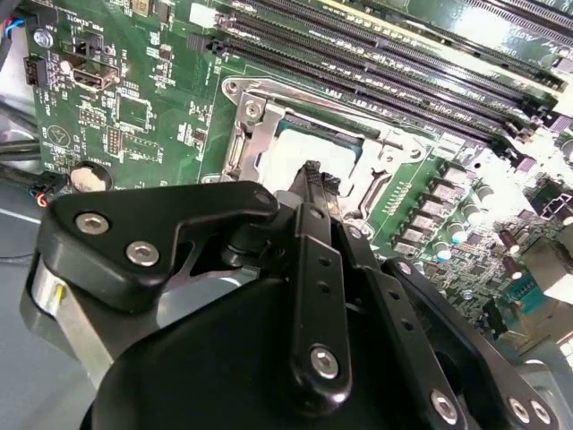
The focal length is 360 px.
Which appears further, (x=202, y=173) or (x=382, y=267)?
(x=202, y=173)

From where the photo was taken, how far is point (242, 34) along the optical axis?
148 millimetres

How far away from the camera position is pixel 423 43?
14.4cm

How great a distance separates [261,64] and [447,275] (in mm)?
167

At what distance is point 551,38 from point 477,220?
8.7 cm

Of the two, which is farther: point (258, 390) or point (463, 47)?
point (463, 47)

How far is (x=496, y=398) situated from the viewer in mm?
78

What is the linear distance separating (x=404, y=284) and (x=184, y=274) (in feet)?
0.218

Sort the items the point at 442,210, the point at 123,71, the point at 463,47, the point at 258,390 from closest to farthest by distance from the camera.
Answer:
the point at 258,390
the point at 463,47
the point at 123,71
the point at 442,210

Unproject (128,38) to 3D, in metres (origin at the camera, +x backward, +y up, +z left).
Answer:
(-0.157, 0.078, 0.070)

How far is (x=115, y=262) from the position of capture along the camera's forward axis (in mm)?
67

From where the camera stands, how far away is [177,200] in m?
0.092

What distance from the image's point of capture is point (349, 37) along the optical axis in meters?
0.145

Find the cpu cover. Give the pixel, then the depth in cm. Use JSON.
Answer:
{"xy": [260, 121], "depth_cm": 16.9}

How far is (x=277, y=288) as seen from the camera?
8.6 cm

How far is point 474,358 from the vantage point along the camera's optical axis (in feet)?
0.293

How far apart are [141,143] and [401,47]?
135 millimetres

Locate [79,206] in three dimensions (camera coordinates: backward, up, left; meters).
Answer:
(-0.074, 0.001, 0.043)
